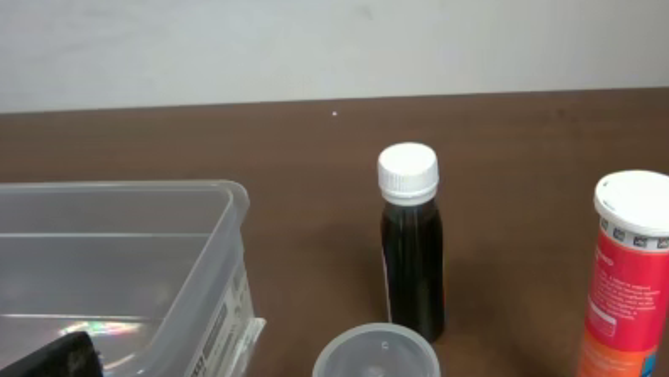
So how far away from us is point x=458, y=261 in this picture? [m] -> I'd say 0.368 meters.
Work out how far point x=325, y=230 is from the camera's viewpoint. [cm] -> Close to 41.7 centimeters.
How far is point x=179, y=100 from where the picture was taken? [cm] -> The camera is 66.3 centimeters from point x=179, y=100.
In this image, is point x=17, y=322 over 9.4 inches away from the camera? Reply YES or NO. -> YES
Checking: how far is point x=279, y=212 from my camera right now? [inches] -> It's 17.5 inches away.
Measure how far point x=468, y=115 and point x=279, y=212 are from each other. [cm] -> Around 22.9 centimeters, point to point.
